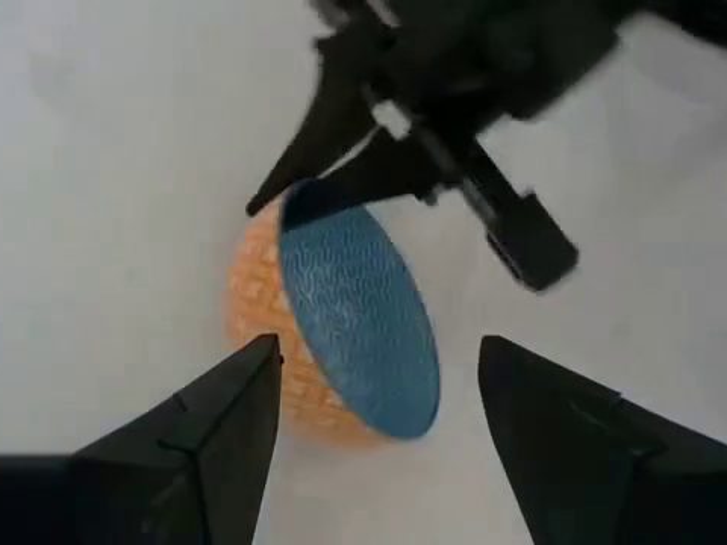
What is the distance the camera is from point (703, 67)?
0.485 metres

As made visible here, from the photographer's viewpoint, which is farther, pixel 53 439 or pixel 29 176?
pixel 29 176

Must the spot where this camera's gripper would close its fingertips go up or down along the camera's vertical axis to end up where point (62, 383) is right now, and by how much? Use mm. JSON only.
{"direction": "down", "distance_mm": 35}

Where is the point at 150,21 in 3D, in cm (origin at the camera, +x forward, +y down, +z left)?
(33.3, -17.3, 14.7)

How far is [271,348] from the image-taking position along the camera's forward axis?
9.7 centimetres

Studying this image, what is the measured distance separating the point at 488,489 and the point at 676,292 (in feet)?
0.695

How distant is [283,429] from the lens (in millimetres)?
254

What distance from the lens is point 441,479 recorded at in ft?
0.874

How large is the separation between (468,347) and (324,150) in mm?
158

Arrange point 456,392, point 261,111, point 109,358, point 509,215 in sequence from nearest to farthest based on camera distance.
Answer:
point 509,215
point 109,358
point 456,392
point 261,111

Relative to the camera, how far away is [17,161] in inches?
10.62

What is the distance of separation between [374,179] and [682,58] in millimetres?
451

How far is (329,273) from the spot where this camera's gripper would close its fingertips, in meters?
0.115

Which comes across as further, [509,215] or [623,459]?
[509,215]

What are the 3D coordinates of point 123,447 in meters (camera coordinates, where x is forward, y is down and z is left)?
(0.059, 0.022, 0.030)

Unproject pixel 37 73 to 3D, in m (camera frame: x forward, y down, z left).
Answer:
(0.294, -0.123, 0.202)

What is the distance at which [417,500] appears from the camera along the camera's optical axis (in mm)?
258

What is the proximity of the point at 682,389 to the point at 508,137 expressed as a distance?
0.214 meters

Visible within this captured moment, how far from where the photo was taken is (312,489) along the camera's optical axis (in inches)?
9.72

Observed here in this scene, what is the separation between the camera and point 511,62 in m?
0.144

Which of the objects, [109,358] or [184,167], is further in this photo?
[184,167]

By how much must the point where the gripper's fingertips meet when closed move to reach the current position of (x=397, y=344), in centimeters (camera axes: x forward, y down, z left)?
(11.6, 1.3, -0.9)

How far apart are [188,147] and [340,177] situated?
0.148m

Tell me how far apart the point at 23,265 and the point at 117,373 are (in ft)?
0.253

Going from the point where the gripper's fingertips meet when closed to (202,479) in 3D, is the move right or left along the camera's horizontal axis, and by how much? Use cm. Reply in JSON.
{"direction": "left", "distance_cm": 2.6}

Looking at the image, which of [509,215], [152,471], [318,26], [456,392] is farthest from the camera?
[318,26]

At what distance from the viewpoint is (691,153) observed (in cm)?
43.0
